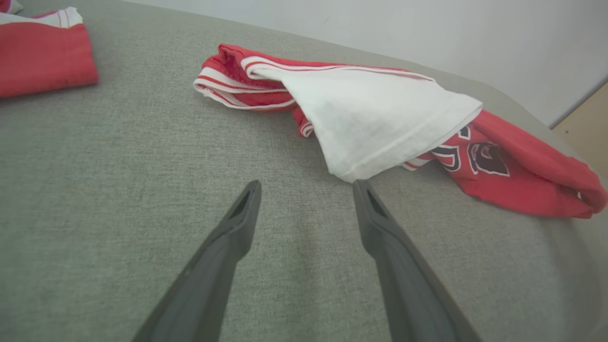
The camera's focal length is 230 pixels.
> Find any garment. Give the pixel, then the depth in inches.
column 371, row 113, 6 in
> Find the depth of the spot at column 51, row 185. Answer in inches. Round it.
Depth: 4 in.
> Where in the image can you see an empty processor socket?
This photo doesn't show any empty processor socket.
